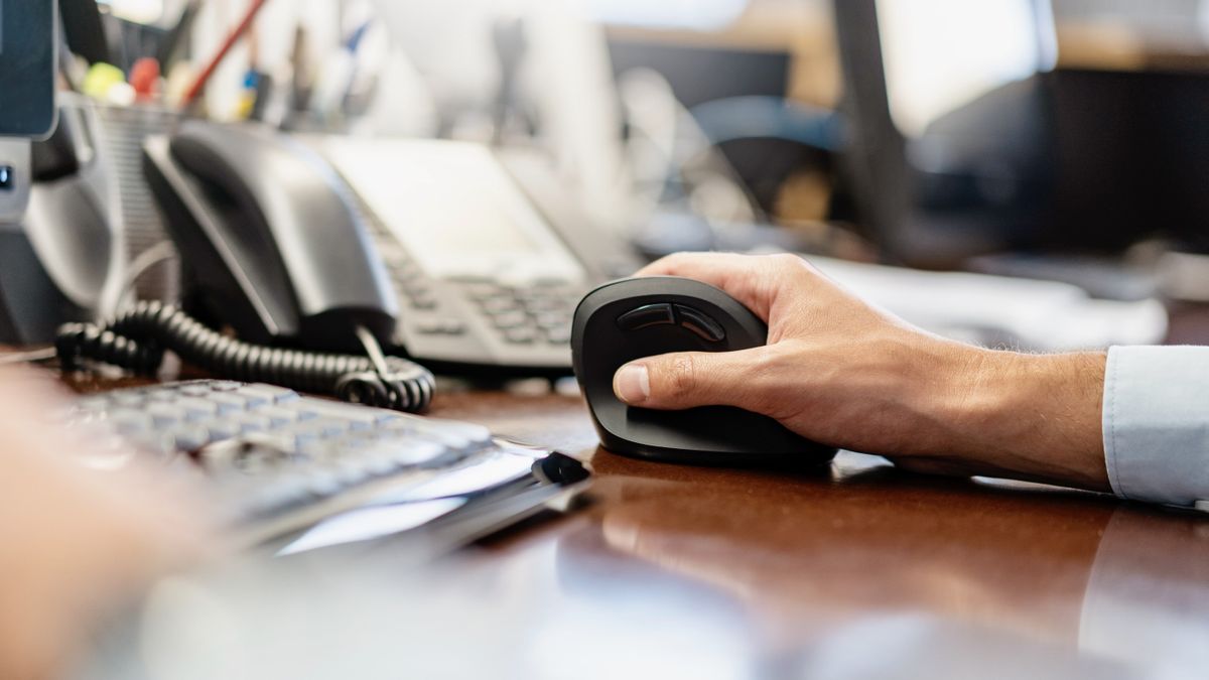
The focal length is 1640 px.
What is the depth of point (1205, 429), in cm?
67.7
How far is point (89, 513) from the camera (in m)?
0.475
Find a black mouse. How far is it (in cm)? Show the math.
Pixel: (675, 330)
Edge pixels: (587, 294), (827, 461)
Apparent size = sqrt((827 - 587)^2 + (461 - 294)^2) = 292 px
True size ≈ 12.3 cm
Depth = focal length * true size / apparent size = 1640 * 12.3 / 292 = 69.1 cm
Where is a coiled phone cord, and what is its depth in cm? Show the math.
Pixel: (244, 360)
Edge pixels: (59, 330), (433, 389)
Apparent size = sqrt((433 - 59)^2 + (389 - 330)^2) = 379 px
True size ≈ 18.1 cm
Depth = focal length * true size / apparent size = 1640 * 18.1 / 379 = 78.3 cm
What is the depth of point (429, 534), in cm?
52.8
